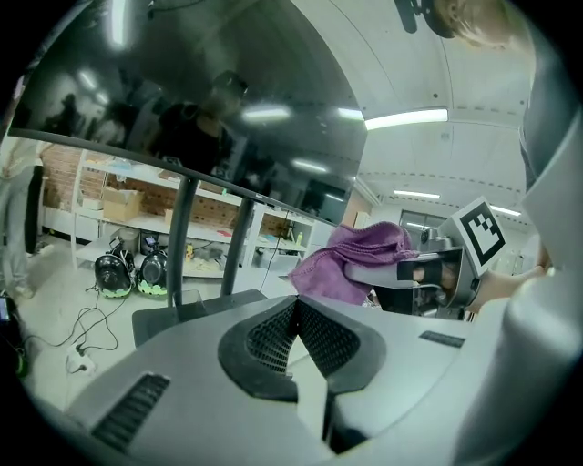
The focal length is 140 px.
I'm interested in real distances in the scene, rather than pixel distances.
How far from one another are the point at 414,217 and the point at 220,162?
5.791 m

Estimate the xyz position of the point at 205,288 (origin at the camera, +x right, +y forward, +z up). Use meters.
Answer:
(-0.957, 1.280, -0.655)

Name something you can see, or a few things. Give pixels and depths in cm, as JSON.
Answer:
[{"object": "cloth", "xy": [351, 259], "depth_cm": 16.2}]

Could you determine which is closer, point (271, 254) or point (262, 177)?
point (262, 177)

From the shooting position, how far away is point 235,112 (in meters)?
0.236

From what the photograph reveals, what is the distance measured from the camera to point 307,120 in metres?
0.389

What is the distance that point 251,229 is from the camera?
1534 millimetres

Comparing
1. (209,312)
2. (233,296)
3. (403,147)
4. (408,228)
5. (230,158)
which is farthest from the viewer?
(408,228)

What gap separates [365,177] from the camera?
3.535 meters

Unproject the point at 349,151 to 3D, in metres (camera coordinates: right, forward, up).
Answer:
(0.302, 0.653, 0.419)

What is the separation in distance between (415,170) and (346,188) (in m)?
3.181

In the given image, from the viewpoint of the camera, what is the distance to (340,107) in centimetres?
48.7

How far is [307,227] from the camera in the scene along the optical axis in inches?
89.58

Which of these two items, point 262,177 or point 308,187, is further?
point 308,187

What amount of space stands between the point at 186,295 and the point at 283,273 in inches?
71.00

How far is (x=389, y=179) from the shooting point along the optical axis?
3.074m

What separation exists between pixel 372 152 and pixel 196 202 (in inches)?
134.29

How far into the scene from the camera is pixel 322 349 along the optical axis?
0.244 feet
